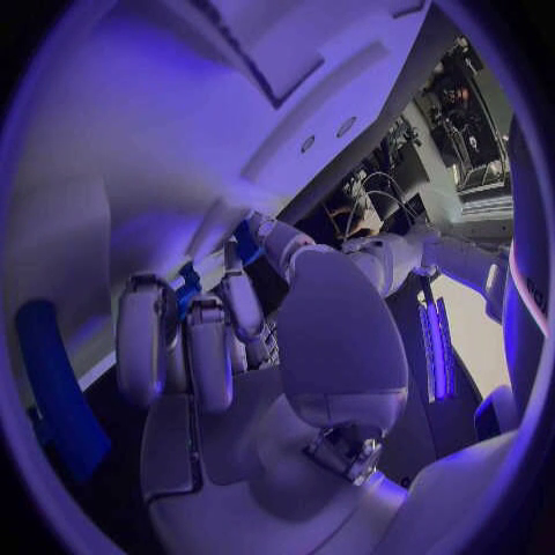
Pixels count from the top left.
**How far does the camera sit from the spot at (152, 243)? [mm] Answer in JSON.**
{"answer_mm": 71}

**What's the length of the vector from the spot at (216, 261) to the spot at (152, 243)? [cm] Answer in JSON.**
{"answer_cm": 13.7}

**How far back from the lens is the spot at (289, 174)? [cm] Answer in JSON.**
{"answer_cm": 12.8}

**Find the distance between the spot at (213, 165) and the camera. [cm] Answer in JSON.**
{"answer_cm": 6.5}

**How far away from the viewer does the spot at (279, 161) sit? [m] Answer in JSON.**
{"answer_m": 0.098}

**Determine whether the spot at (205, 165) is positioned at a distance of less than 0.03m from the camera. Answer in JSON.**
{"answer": false}

